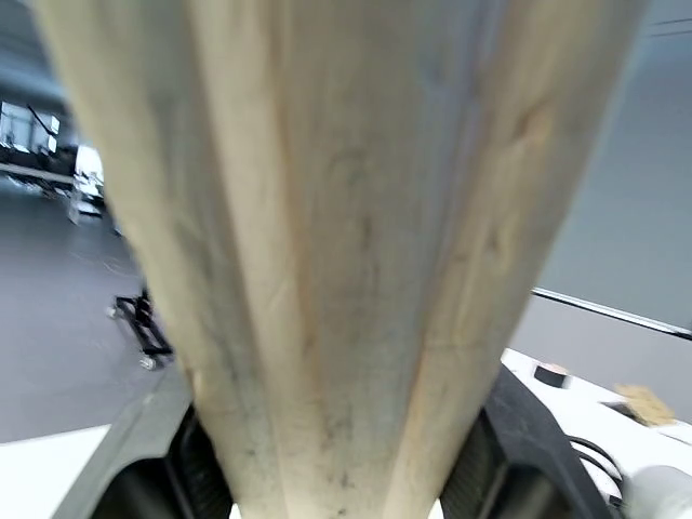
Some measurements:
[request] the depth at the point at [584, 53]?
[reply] 4.2 cm
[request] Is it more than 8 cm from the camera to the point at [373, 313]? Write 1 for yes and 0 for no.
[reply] 0
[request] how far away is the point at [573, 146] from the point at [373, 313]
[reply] 3.5 cm
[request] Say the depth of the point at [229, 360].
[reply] 6.1 cm
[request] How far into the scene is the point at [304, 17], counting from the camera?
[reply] 3.8 cm
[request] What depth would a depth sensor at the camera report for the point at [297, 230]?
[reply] 4.6 cm
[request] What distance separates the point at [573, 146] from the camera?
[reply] 4.3 cm
